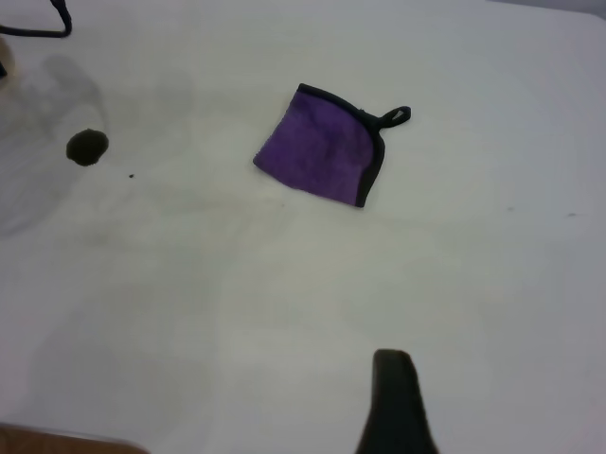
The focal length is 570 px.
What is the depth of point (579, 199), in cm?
57.2
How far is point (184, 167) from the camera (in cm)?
57.9
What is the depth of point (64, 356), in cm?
47.9
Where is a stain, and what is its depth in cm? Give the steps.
Position in the image: (89, 144)
Endpoints: (75, 162), (98, 131)
Size in pixels = √((98 - 75)² + (162 - 131)²) = 39 px
True size ≈ 4.1 cm
Depth = focal length · true size / size in pixels = 570 · 4.1 / 39 = 59.9 cm
